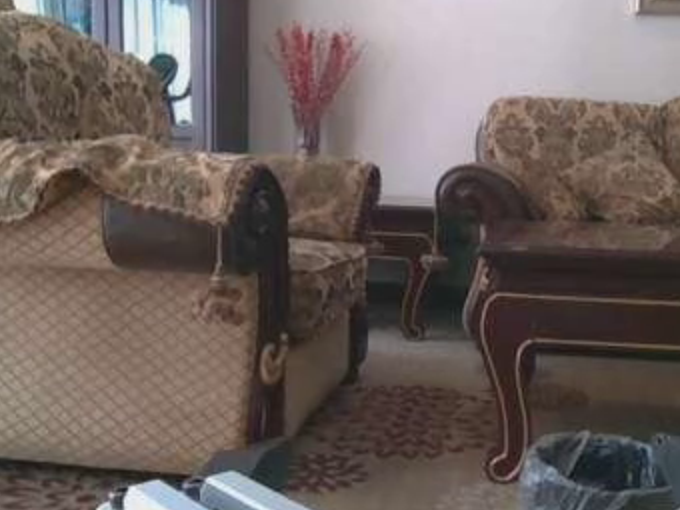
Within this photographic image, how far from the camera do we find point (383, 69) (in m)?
3.747

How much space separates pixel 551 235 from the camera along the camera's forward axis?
70.89 inches

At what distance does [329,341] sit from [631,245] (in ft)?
2.726

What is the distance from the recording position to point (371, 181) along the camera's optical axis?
2330 mm

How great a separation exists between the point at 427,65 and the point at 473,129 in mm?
369

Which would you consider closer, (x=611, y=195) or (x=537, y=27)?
(x=611, y=195)

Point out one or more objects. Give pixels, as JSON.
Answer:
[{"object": "bin", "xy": [597, 475]}]

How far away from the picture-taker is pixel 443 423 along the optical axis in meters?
2.048

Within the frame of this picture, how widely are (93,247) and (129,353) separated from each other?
0.257 m

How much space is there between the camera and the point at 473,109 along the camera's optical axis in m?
3.664

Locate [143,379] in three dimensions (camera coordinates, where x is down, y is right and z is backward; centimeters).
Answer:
(24.4, -38.1, -159.5)

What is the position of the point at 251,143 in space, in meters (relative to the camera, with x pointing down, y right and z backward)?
(-0.540, -0.419, -3.902)

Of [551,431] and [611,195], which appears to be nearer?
[551,431]

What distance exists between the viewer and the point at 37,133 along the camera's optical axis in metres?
1.813

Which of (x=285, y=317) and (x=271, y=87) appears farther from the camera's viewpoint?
(x=271, y=87)

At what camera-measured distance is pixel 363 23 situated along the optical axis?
3.747m

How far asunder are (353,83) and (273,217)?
2384 millimetres

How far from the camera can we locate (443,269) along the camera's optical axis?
2.869 metres
